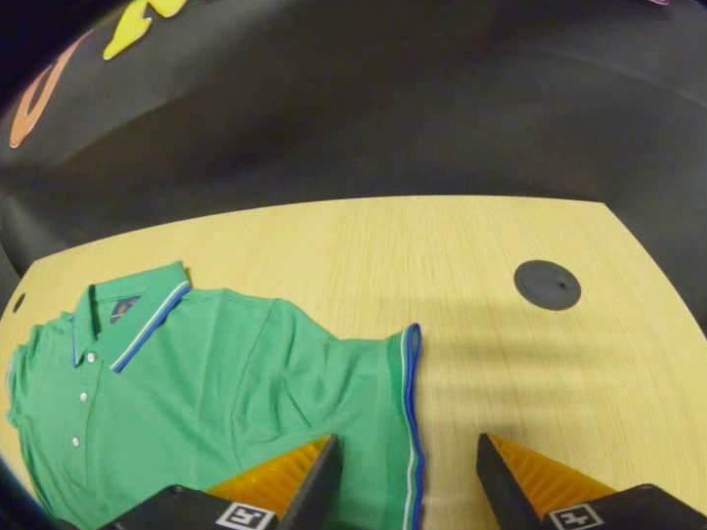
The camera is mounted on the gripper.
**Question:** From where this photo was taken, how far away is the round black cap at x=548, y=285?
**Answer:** 20.2 cm.

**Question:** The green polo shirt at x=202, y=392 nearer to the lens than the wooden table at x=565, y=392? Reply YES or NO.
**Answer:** NO.

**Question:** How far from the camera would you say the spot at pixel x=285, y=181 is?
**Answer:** 35.0 cm.

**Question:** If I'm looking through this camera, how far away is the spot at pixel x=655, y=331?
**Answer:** 14.8 cm.

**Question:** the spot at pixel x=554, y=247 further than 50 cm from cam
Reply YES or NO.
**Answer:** NO.

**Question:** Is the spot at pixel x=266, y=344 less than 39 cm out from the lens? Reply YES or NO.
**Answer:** YES.

